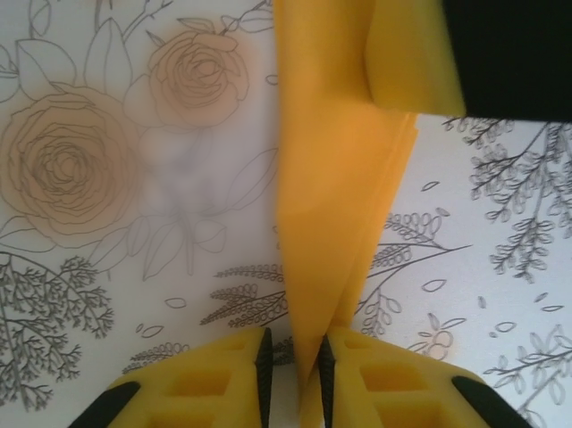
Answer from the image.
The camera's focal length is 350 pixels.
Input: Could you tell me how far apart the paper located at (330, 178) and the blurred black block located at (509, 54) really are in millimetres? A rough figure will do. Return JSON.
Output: {"estimate_mm": 49}
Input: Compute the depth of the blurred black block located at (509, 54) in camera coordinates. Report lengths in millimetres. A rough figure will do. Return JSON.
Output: {"estimate_mm": 48}
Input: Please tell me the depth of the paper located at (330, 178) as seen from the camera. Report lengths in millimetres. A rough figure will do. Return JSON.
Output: {"estimate_mm": 91}
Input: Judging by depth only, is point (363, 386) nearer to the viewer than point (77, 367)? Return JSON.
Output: {"estimate": true}
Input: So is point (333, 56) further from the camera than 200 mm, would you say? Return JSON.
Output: {"estimate": false}
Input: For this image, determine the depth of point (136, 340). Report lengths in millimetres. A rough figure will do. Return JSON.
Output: {"estimate_mm": 95}
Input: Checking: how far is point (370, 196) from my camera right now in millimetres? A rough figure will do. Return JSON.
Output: {"estimate_mm": 93}
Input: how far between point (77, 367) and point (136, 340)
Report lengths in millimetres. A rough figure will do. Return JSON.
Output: {"estimate_mm": 18}
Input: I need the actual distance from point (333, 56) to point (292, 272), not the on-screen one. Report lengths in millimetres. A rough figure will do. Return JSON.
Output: {"estimate_mm": 57}
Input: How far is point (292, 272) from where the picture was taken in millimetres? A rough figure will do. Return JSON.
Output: {"estimate_mm": 93}
